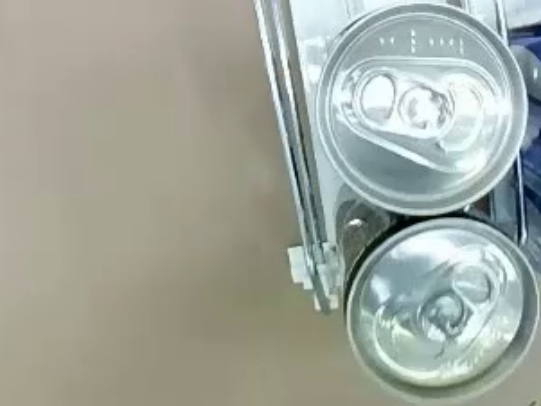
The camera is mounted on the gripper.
- Need depth of point column 498, row 157 from the camera. Use cm. Round it. Use a full sentence.
- In camera coordinates, point column 498, row 157 has a depth of 16 cm.
- What is the distance between the camera and point column 477, row 157 in cm? Round it. Tell me briefly.
- Point column 477, row 157 is at a depth of 16 cm.
- Point column 123, row 394: more than 20 cm from the lens or not? Return a boolean.
- True
- What's the range from the camera to point column 439, row 27 in cm? Round it. Use a full sentence.
- Looking through the camera, point column 439, row 27 is about 15 cm away.
- Between point column 439, row 27 and point column 123, row 394, how far is it in cm? Round it. Use a full sentence.
- Point column 123, row 394 and point column 439, row 27 are 25 cm apart.
- Along the viewing direction, how far away is point column 114, row 302 in cm? Round it. Use a full sentence.
- Point column 114, row 302 lies at roughly 31 cm from the camera.
- Could you tell me how far apart point column 394, row 106 and point column 114, row 302 really are in cm? Round it. Use a full sentence.
- A string stretched from point column 394, row 106 to point column 114, row 302 would measure 20 cm.
- Find the depth of point column 394, row 106. Use cm. Round it. Use a full sentence.
- Measured from the camera, point column 394, row 106 is 16 cm away.
